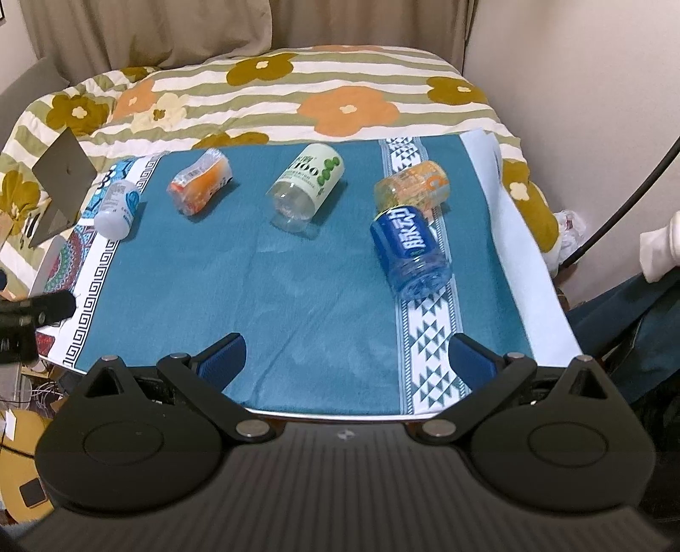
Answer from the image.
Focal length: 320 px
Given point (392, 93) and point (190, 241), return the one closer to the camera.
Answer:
point (190, 241)
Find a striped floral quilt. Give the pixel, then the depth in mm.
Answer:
(254, 91), 906 mm
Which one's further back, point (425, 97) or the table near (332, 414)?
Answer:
point (425, 97)
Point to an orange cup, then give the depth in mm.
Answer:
(199, 182), 368 mm
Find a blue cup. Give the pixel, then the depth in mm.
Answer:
(410, 251), 303 mm
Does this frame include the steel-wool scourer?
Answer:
no
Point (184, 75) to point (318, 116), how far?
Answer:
696 mm
